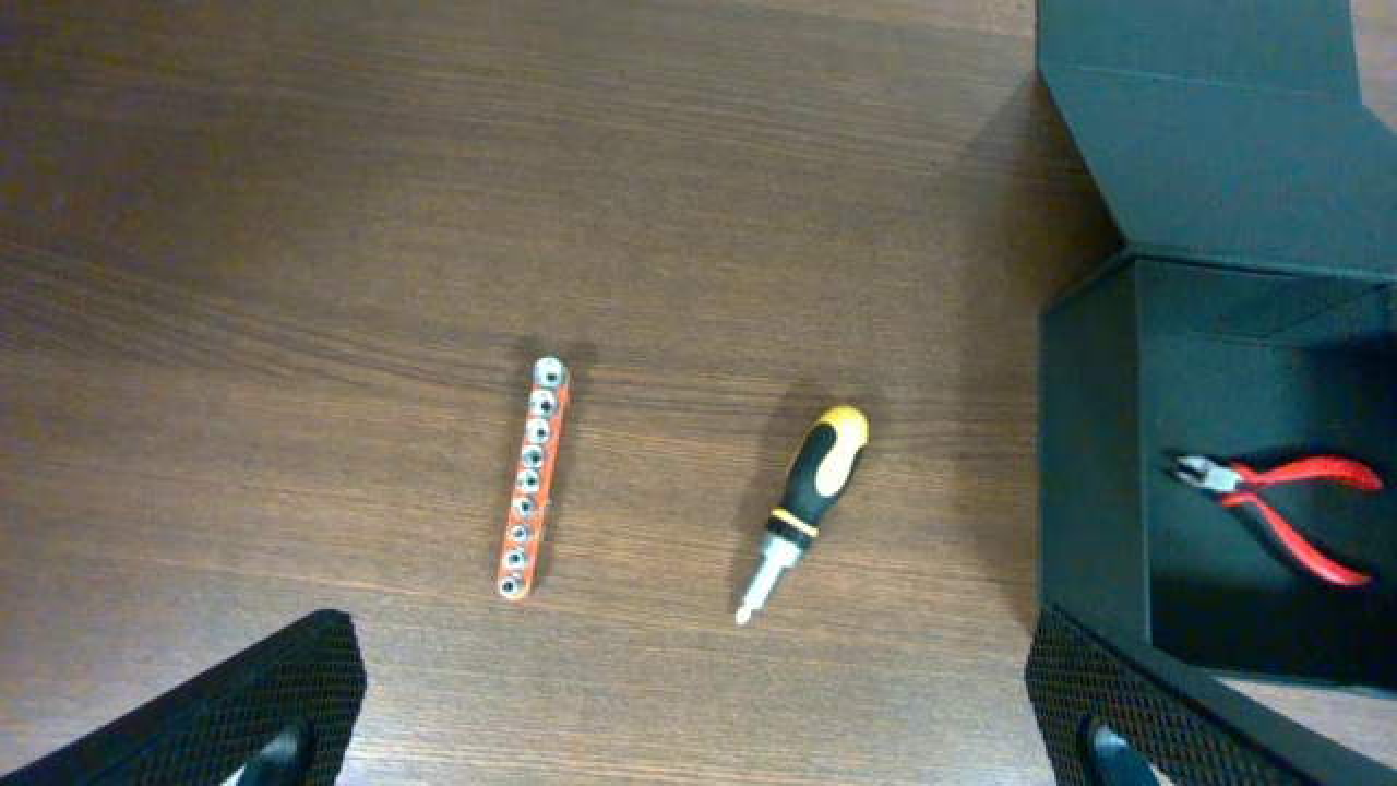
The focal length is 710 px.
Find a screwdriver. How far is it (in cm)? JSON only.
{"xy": [832, 448], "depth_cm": 34.8}
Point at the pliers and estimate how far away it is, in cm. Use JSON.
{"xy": [1234, 481], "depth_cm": 37.4}
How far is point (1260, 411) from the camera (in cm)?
39.2
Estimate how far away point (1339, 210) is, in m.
0.362
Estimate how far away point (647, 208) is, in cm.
40.8
